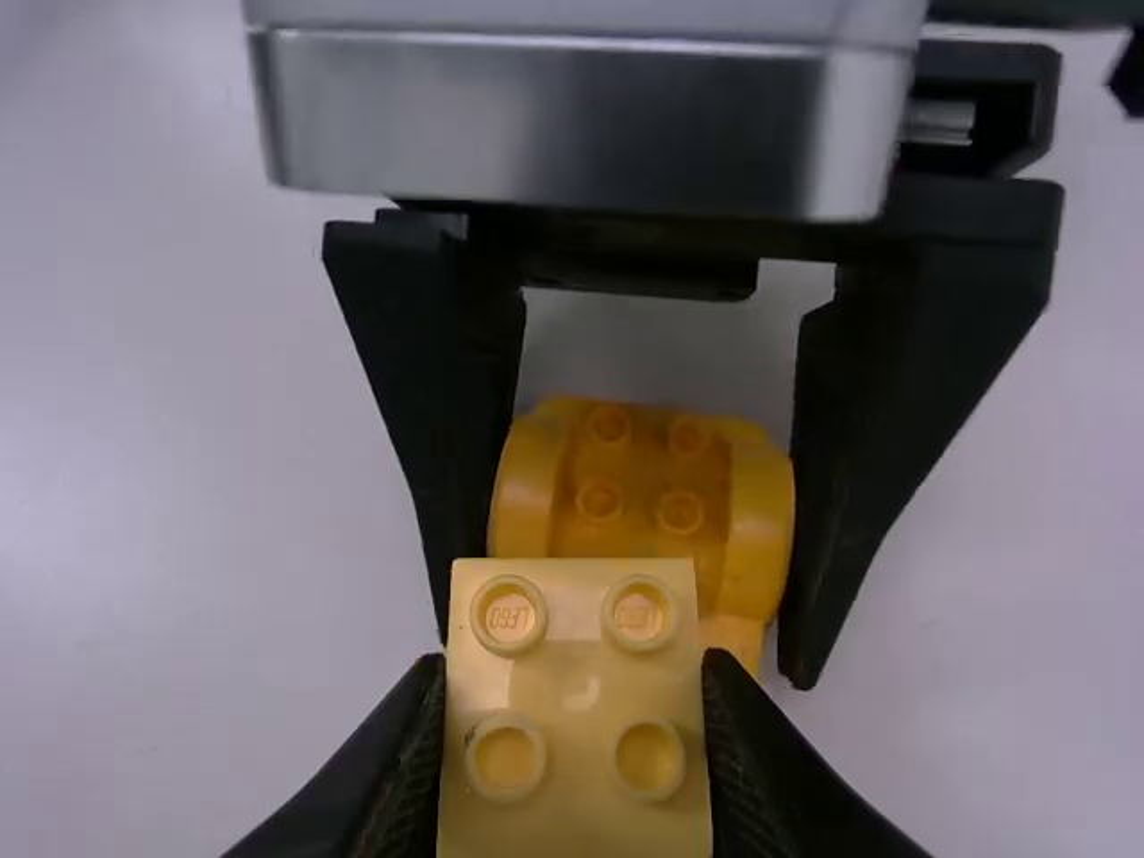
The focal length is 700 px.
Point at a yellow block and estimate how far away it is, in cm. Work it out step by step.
Location: (574, 706)
Edge pixels: (445, 708), (701, 708)
Apparent size = 701 - 445 = 256 px
Actual size: about 3.2 cm
Depth = focal length * actual size / apparent size = 700 * 3.2 / 256 = 8.8 cm
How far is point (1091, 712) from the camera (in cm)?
13.9
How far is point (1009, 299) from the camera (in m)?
0.094
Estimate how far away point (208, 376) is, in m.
0.180
